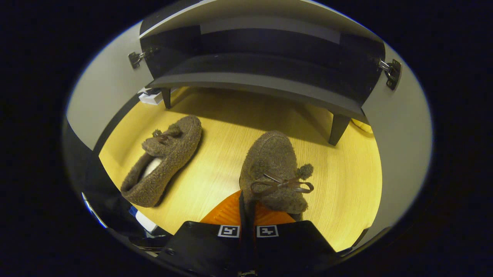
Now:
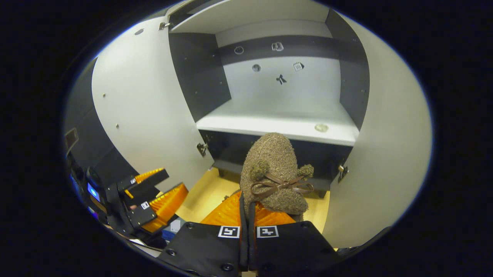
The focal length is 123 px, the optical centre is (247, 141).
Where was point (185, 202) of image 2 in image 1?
[120, 153]
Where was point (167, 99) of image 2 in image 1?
out of view
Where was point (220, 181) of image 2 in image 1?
[164, 115]
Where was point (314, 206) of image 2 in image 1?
[324, 159]
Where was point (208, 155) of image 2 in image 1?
[144, 66]
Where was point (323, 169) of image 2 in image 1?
[338, 87]
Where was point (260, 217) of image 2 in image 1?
on the gripper
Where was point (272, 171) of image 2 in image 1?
moved
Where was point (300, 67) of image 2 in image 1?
out of view
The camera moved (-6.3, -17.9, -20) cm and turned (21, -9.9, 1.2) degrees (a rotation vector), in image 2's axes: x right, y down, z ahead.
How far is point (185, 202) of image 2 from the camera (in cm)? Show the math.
Match in image 1: (120, 153)
Lens distortion: too large to triangulate
Depth by eye: about 44.8 cm
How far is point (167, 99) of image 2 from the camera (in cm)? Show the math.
Match in image 1: out of view, so can't triangulate
Depth by eye: about 27.5 cm
